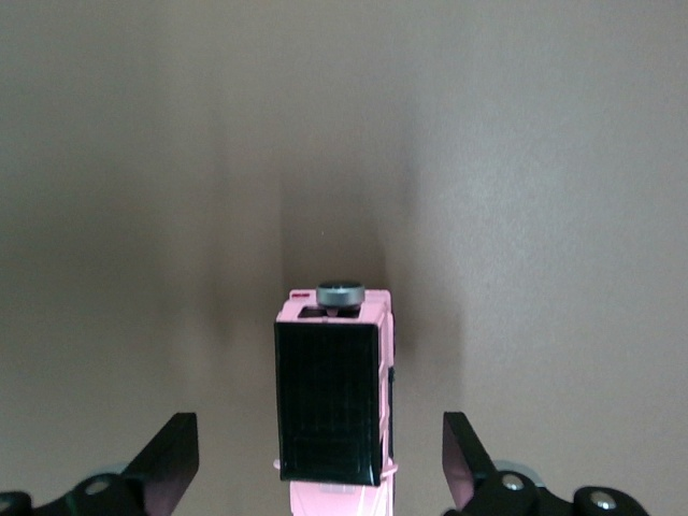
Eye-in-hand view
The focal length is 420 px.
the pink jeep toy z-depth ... 16.6 cm
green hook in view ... No
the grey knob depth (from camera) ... 17.4 cm
